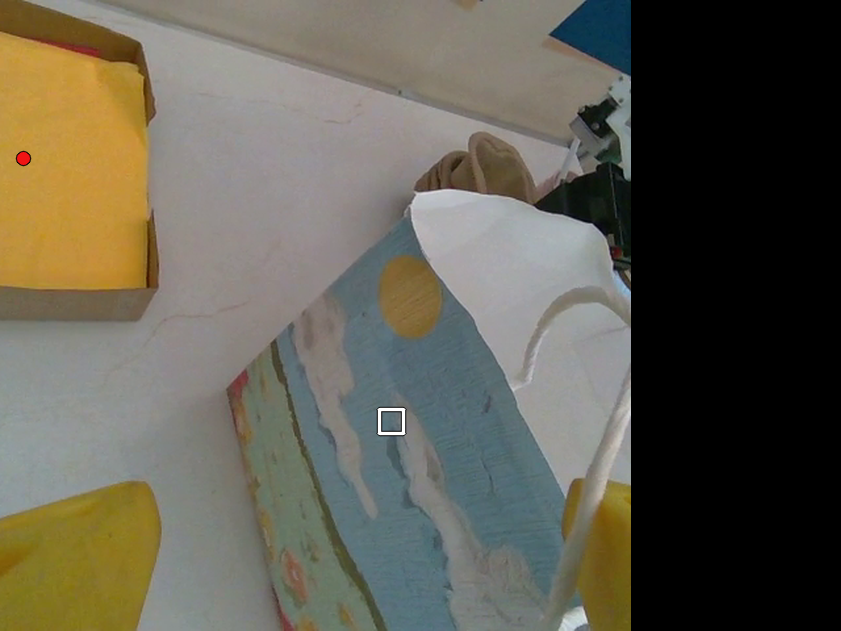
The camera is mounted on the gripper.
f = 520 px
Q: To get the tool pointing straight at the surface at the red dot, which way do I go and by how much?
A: 22.2 cm to the left / 1.8 cm up
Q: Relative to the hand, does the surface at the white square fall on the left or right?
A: right
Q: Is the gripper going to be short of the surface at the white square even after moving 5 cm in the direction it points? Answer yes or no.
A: yes
